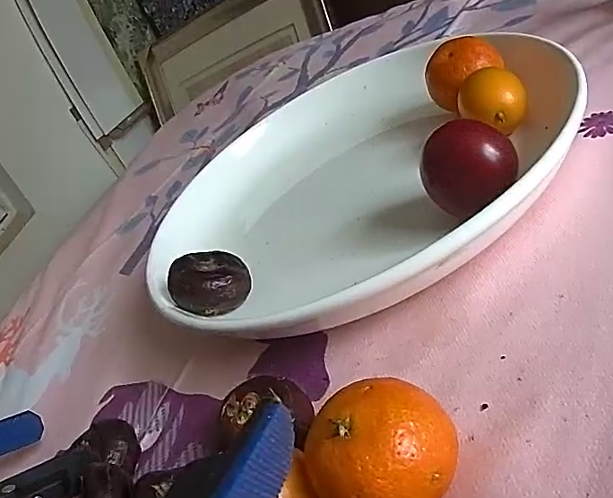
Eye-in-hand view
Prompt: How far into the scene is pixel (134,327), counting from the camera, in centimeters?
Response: 34.8 centimeters

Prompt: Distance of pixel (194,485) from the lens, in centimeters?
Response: 8.9 centimeters

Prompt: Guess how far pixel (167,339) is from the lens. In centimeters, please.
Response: 31.2 centimeters

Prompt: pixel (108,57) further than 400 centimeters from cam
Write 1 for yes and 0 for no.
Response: 0

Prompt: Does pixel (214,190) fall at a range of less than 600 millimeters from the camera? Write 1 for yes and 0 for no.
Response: 1

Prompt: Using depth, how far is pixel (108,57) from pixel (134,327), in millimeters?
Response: 1431 millimeters

